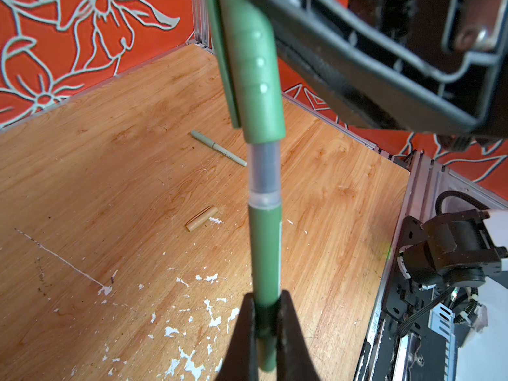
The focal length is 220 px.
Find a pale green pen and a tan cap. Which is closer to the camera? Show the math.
Pale green pen: at (217, 148), depth ≈ 47.0 cm
Tan cap: at (201, 220), depth ≈ 37.8 cm
Depths: 37.8 < 47.0
Closer: tan cap
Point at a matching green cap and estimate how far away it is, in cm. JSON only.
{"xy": [255, 69], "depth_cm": 6.0}
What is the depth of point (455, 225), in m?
0.309
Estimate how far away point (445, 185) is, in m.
0.534
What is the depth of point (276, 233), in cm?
7.7
